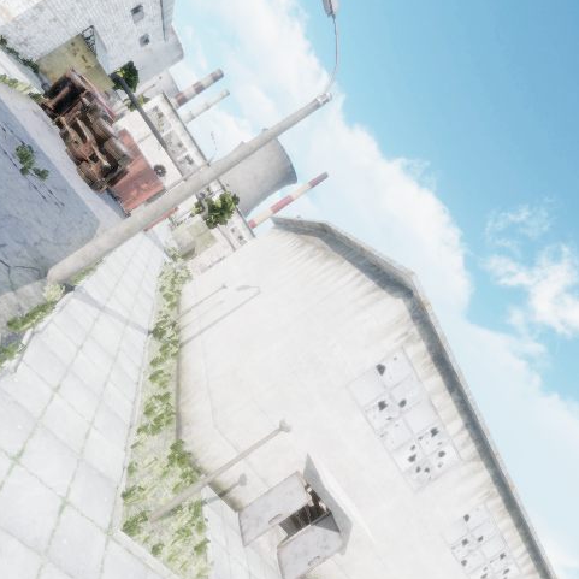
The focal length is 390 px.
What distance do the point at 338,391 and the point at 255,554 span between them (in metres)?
5.34

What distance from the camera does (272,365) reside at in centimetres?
1151

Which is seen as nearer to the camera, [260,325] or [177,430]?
[177,430]

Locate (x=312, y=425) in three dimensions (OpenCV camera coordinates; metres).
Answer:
(0.67, 4.07, 11.34)

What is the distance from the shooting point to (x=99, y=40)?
30.0 meters

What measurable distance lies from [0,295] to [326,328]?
26.7ft

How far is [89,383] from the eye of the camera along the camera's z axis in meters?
8.59

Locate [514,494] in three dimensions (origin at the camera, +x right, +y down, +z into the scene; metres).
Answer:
(8.23, 7.52, 14.07)

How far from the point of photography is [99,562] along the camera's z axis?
222 inches

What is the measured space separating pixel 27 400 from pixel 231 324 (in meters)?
9.61

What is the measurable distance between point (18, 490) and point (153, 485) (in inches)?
116

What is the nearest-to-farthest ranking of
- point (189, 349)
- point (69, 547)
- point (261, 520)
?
point (69, 547)
point (261, 520)
point (189, 349)

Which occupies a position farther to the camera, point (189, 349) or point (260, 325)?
point (189, 349)

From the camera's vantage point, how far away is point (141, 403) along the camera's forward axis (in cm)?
1024

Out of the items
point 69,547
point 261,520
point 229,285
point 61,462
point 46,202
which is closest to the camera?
point 69,547

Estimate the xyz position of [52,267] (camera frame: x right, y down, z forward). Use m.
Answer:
(-6.22, -0.55, 9.95)

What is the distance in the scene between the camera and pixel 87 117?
894 inches

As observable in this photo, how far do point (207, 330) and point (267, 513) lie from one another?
7996 millimetres

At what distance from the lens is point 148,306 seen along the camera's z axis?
16986mm

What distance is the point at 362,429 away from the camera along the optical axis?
11.9 m

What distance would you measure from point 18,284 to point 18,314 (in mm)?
1069

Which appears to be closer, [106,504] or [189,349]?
[106,504]

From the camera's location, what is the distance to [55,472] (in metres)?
6.00
